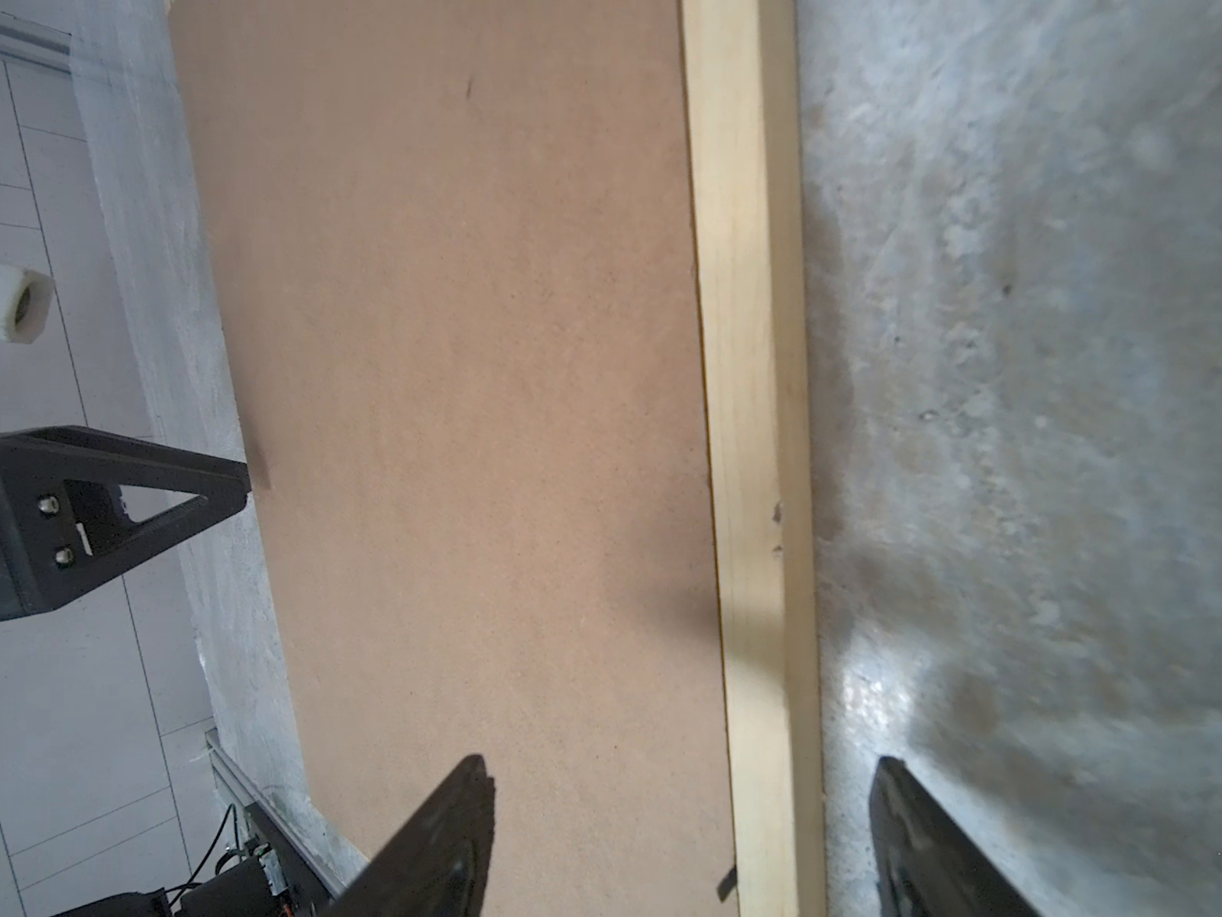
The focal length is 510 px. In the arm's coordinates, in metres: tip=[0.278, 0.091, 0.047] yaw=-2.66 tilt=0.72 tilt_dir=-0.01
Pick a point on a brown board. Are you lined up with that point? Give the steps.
Brown board: at (443, 166)
Going straight down, the gripper lands at: (737, 734)
Gap right in the picture ≈ -0.099 m
Gap up in the picture ≈ 0.130 m
Picture right, in the arm's axes = (cos(yaw), sin(yaw)) = (cos(-2.66), sin(-2.66)) = (-0.886, -0.463)
Picture up, in the arm's axes = (-sin(yaw), cos(yaw)) = (0.463, -0.886)
Move = gap right × picture right + gap up × picture up = -0.099 × (-0.886, -0.463) + 0.130 × (0.463, -0.886) = (0.148, -0.069) m
New position = tip + move = (0.278, 0.091) + (0.148, -0.069) = (0.426, 0.022) m
Distance to move = √(0.148² + (-0.069)²) = 0.163 m
Lined up (within 0.02 m)? 0.163 ≥ 0.02, so no
